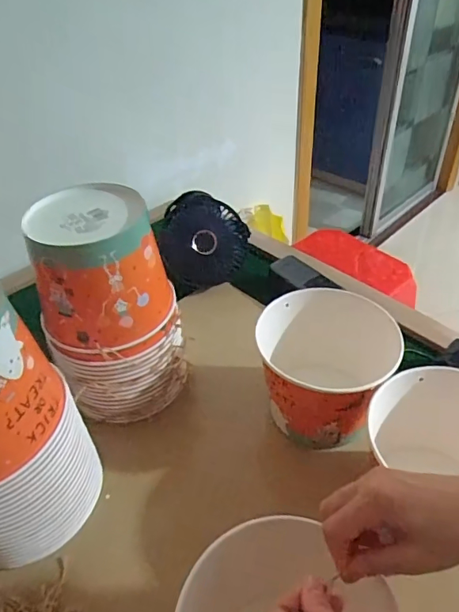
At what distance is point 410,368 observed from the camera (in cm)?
50.2

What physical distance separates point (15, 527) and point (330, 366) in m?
0.427

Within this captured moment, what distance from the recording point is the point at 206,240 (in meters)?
0.789

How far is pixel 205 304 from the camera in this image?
2.687 feet

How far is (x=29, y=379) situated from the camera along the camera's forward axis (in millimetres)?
414

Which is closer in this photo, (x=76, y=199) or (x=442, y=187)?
(x=76, y=199)

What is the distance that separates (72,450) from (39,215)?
9.70 inches

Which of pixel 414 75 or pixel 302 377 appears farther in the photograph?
pixel 414 75

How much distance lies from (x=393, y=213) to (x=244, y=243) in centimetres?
171.7

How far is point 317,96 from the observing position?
7.090ft

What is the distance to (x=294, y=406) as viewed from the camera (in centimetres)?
53.5

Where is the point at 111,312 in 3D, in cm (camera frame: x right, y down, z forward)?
(-12.9, 0.7, 52.2)

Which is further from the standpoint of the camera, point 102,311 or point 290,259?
point 290,259

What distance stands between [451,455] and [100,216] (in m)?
0.490

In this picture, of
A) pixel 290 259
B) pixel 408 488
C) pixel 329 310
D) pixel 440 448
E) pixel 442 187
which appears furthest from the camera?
pixel 442 187

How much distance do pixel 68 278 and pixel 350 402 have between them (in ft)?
1.051

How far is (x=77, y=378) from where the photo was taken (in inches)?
22.90

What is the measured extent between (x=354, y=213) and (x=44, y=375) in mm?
2324

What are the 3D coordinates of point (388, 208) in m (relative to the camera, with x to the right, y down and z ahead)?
(0.792, -0.485, 2.379)

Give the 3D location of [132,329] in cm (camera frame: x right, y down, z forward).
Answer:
(-11.0, 2.7, 54.5)

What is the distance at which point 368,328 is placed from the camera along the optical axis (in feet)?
2.078

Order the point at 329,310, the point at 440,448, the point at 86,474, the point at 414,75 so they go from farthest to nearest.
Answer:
the point at 414,75 → the point at 329,310 → the point at 440,448 → the point at 86,474

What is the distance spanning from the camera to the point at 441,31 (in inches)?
71.86
